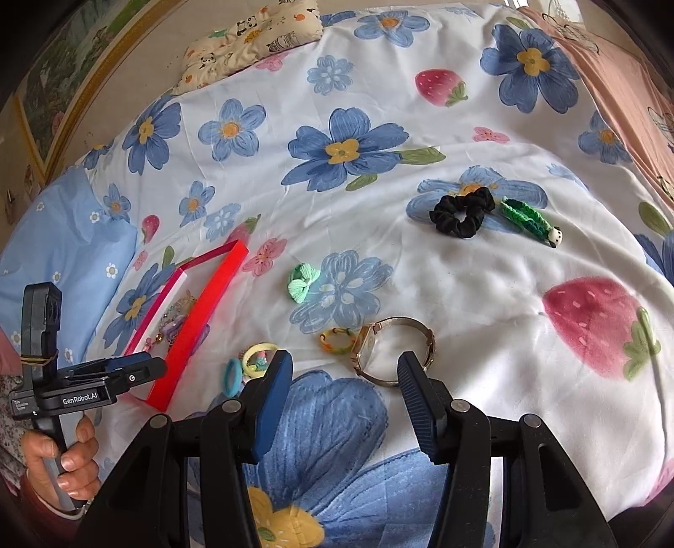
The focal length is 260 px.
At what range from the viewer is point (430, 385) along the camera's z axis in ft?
0.291

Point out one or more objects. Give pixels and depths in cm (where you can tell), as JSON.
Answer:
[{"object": "green hair tie", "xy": [302, 283]}, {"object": "flowery white bedsheet", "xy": [485, 295], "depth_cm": 19.0}, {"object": "gold wristwatch", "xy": [390, 350], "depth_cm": 19.3}, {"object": "black scrunchie", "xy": [462, 212], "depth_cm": 25.2}]

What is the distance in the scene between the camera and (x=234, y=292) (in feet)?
1.120

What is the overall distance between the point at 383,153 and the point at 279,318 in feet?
1.228

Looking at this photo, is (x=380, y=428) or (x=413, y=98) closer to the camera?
(x=380, y=428)

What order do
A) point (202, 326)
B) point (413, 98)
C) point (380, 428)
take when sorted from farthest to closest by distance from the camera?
point (413, 98)
point (202, 326)
point (380, 428)

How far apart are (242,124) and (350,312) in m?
0.559

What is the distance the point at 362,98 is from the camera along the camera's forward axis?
46.9cm

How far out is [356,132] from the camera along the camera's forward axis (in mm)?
509

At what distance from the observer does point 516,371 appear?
0.435ft

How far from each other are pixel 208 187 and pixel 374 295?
59.5 centimetres

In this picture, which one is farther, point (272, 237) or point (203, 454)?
point (272, 237)

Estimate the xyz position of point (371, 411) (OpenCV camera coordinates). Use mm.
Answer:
(20, 82, 160)

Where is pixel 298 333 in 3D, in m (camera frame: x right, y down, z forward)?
(-0.042, 0.042, 0.242)

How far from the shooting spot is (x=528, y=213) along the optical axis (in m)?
0.217

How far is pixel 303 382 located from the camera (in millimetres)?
194

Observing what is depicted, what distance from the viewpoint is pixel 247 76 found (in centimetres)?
43.4

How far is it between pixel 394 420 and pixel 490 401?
0.062 m
